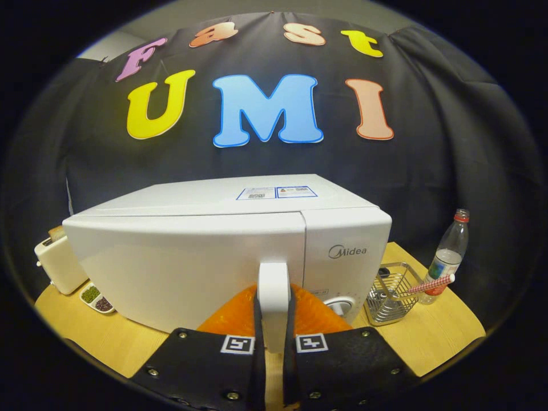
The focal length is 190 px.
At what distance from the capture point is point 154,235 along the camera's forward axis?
0.390 ft

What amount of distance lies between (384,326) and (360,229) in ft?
0.821

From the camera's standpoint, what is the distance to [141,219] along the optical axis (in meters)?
0.129

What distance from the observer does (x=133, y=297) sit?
148 mm

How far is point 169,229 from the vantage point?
0.389 feet

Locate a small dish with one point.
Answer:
[96, 298]

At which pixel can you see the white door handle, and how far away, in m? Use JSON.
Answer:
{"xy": [273, 291], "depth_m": 0.103}

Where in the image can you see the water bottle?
[446,257]

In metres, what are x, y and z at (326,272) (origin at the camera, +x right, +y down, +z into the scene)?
(0.039, 0.057, 0.128)

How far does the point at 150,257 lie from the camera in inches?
4.91

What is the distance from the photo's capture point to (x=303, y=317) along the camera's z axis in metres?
0.086

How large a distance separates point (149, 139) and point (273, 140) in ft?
1.432

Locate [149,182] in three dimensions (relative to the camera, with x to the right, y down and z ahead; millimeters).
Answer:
(-434, -96, 549)

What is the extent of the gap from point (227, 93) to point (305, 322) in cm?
65.9

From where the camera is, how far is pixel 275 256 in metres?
0.123

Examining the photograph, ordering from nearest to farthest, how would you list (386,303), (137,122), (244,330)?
(244,330) < (386,303) < (137,122)

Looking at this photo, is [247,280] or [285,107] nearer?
[247,280]

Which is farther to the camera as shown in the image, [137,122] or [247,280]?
[137,122]

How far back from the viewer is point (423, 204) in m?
0.505

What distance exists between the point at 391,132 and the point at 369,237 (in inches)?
23.19
